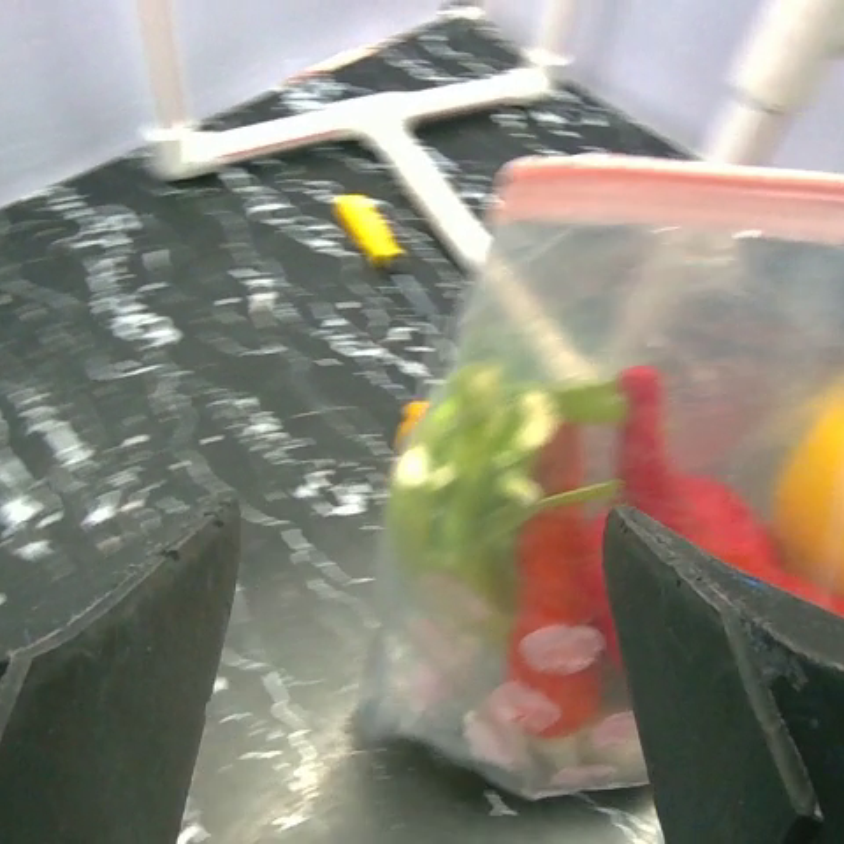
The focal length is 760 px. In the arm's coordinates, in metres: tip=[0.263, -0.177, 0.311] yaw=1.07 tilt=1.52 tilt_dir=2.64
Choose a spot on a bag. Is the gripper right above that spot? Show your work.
Bag: pixel (751, 350)
Spot straight below the gripper: (347, 811)
Error right in the image ≈ 0.077 m
Error up in the image ≈ 0.048 m
Image right, in the arm's axes = (cos(yaw), sin(yaw)) = (cos(1.07), sin(1.07)) = (0.480, 0.877)
Image up, in the arm's axes = (-sin(yaw), cos(yaw)) = (-0.877, 0.480)
Move = error right * image right + error up * image up = 0.077 * (0.480, 0.877) + 0.048 * (-0.877, 0.480) = (-0.005, 0.091) m
Target = tip + move = (0.263, -0.177) + (-0.005, 0.091) = (0.258, -0.086) m
Distance to move = sqrt((-0.005)^2 + 0.091^2) = 0.091 m
Lined up (within 0.02 m)? 0.091 >= 0.02, so no
